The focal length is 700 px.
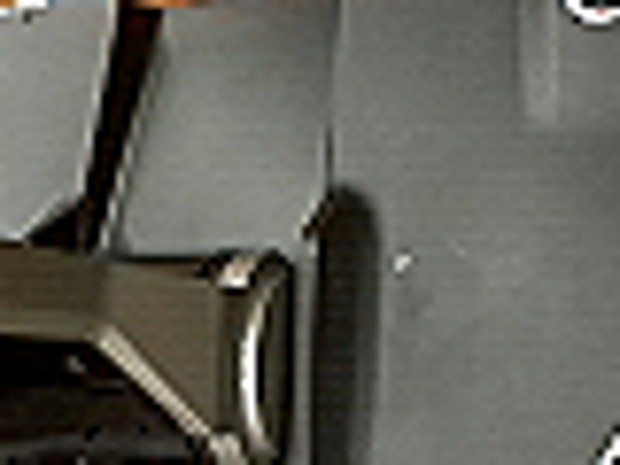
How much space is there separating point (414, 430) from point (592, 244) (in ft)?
0.476

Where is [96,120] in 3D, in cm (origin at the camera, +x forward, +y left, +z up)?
(53.9, 16.2, 8.6)

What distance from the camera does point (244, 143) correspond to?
0.514m

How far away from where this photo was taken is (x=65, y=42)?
573 mm

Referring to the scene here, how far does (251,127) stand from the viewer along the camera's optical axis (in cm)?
51.6

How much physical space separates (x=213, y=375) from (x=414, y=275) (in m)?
0.131

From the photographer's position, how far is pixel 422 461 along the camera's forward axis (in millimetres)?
381

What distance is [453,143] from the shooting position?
43.0cm

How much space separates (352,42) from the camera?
47.4 centimetres

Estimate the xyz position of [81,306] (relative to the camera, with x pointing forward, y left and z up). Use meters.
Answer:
(0.299, 0.096, -0.031)

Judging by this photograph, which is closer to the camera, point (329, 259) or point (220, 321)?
point (220, 321)

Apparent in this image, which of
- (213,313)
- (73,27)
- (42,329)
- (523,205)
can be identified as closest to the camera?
(42,329)

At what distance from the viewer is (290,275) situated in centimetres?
41.5

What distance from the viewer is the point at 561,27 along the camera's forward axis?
430 millimetres

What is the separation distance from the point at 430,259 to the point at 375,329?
0.052 meters

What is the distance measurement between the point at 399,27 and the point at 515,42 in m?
0.078

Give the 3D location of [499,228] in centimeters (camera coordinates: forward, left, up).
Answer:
(40.7, -11.2, 0.2)

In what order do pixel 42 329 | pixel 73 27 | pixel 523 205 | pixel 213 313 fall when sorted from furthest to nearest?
1. pixel 73 27
2. pixel 523 205
3. pixel 213 313
4. pixel 42 329

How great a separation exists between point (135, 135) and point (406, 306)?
0.273 metres

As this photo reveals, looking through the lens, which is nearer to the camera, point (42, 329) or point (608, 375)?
point (42, 329)

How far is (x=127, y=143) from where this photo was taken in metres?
0.555

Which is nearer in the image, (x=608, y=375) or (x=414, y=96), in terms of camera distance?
(x=608, y=375)

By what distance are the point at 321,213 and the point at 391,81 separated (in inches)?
3.89
